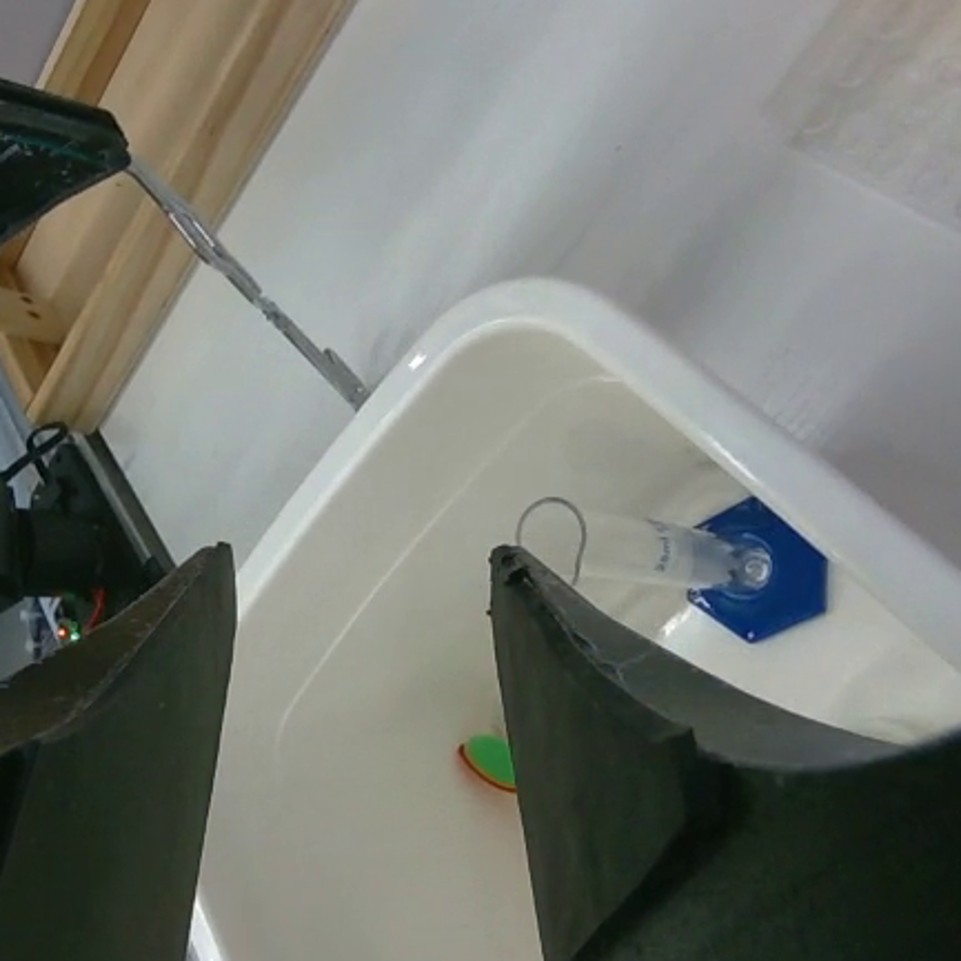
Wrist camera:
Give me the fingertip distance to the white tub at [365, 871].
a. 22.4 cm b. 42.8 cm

a.

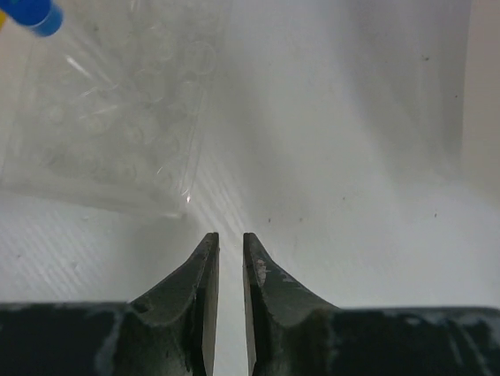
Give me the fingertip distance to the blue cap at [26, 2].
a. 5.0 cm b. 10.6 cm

b.

